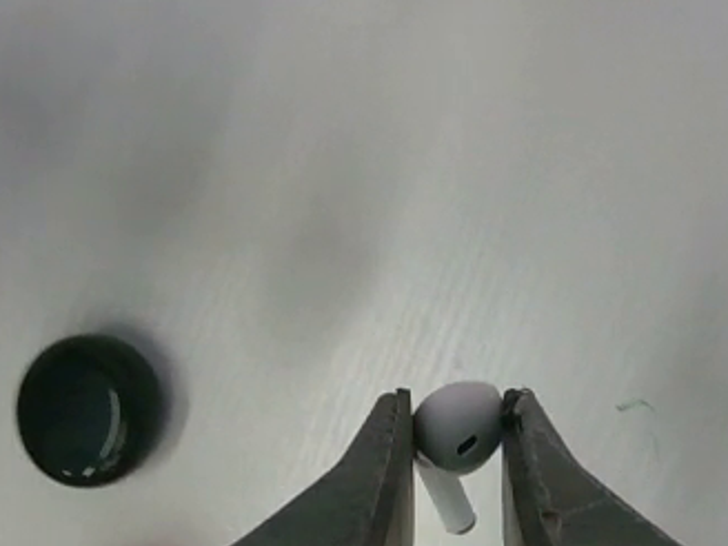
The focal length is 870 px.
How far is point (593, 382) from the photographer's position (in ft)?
0.785

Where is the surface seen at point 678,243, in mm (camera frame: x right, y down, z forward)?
(88, -8, 233)

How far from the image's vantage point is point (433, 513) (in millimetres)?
254

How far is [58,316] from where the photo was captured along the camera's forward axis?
0.304m

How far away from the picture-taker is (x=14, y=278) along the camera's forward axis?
31.2 centimetres

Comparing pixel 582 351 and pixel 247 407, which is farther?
pixel 247 407

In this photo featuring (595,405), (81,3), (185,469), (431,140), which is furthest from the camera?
(81,3)

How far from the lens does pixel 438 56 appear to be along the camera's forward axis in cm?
26.2

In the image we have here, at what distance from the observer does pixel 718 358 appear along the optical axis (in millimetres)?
228

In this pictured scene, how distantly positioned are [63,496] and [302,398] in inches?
3.67

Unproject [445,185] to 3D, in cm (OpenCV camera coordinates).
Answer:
(2.5, -2.6, 25.9)

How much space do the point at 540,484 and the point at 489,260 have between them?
0.521 feet

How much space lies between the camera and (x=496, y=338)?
0.250 meters

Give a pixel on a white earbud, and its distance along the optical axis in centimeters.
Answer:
[456, 436], 13.8 centimeters

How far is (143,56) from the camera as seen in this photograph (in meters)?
0.299

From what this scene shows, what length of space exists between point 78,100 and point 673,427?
0.722ft

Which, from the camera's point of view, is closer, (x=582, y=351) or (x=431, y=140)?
(x=582, y=351)

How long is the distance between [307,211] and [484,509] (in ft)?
0.346
